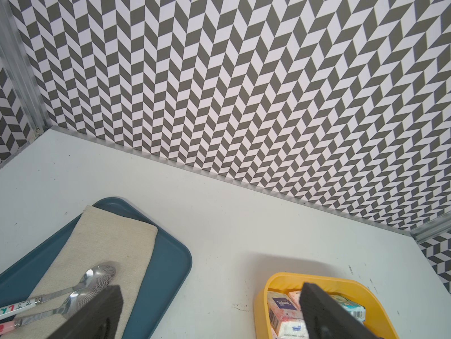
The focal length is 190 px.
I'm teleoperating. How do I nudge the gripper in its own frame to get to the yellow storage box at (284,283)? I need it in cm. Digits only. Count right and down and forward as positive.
16.2, 23.7, 17.0
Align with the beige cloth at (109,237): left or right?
left
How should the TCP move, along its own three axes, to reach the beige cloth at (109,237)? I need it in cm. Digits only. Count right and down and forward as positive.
-16.2, 16.0, 20.1
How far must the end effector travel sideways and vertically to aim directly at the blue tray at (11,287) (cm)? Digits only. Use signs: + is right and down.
-27.9, 17.5
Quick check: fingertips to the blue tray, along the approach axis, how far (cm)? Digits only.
11.8
